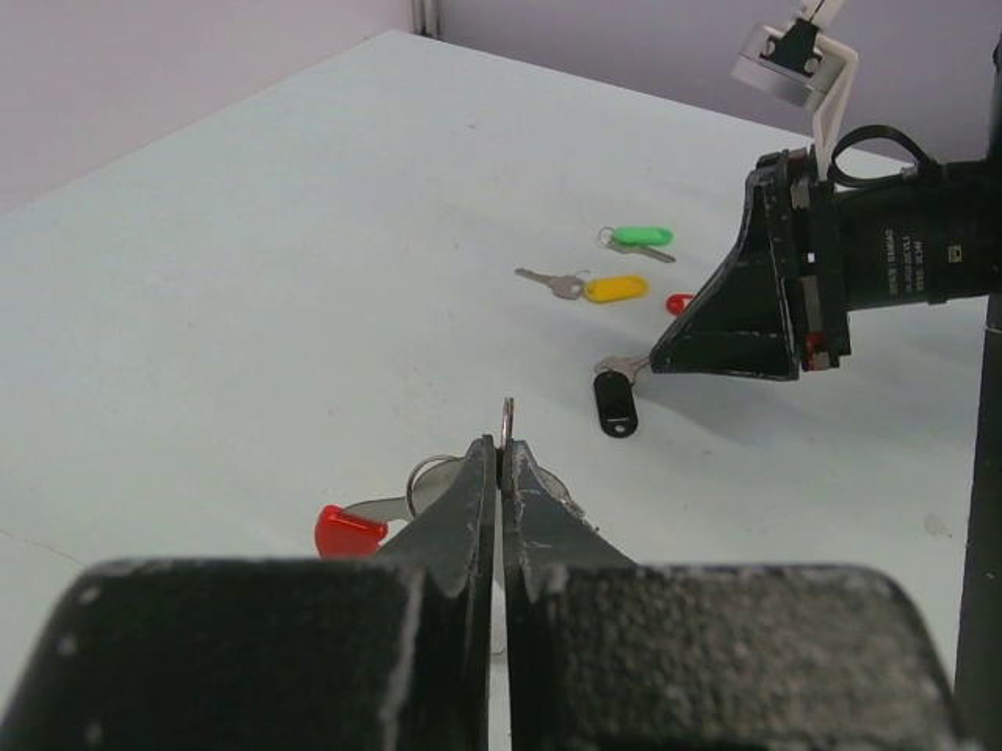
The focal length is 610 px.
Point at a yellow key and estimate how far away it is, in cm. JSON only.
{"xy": [614, 288], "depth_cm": 44.0}
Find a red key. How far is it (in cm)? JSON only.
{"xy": [342, 532], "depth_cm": 18.4}
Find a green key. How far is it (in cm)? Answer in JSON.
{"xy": [628, 235], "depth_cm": 48.3}
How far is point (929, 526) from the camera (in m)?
0.322
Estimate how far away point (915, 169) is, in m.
0.259
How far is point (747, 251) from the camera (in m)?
0.286
